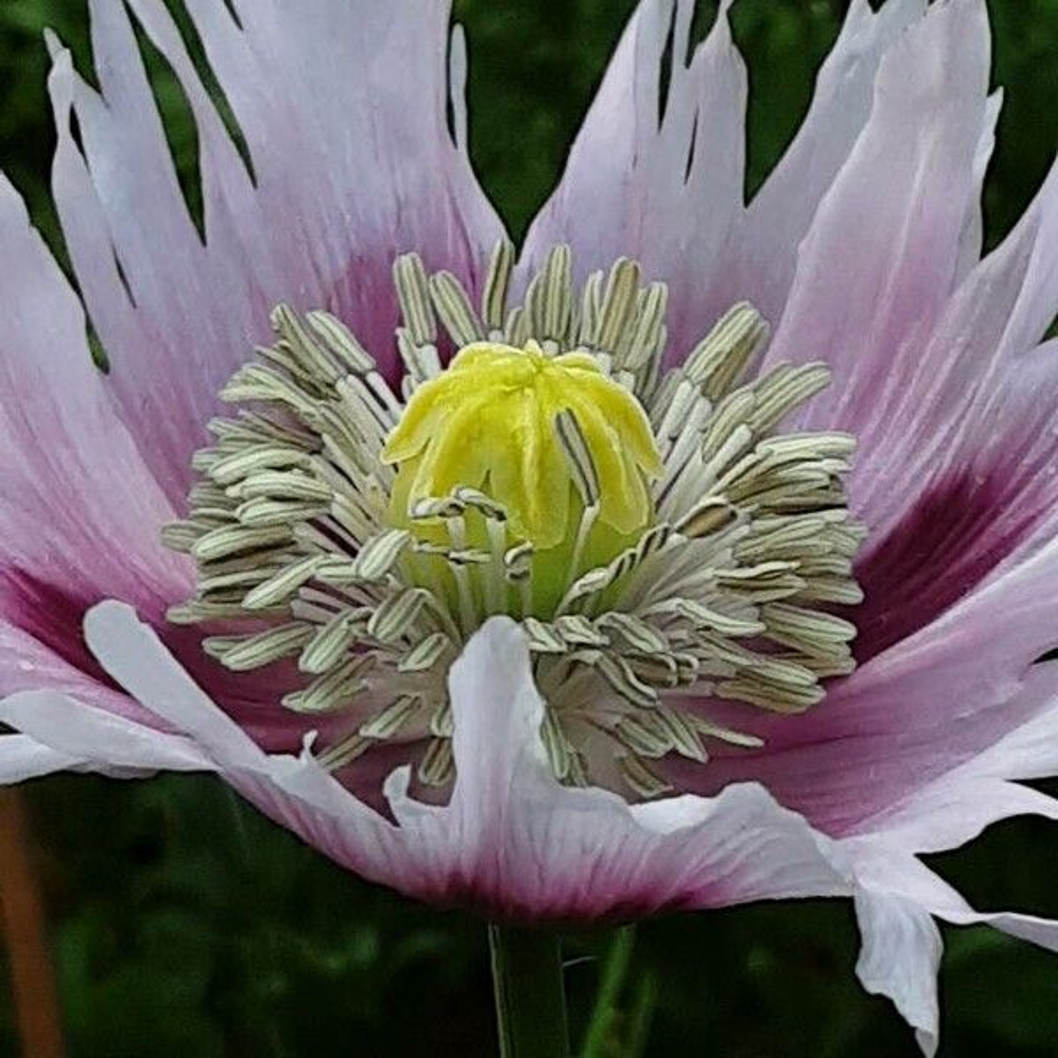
Q: How far does the ring of stamen lie from the point of view of this shot?
A: Roughly 27.9 cm.
Q: Estimate the distance between the camera and the pale green stem at (528, 993).
A: Roughly 25.3 cm.
Q: What distance separates the pink and white petal at (494, 804) from the camera?
A: Roughly 24.0 cm.
Q: What's the distance to the surface at (535, 508) from the camera position?
A: Roughly 28.2 cm.
Q: Distance from the pale green stem at (528, 993) to the yellow stigma disc at (524, 438)?
A: Roughly 4.4 cm.
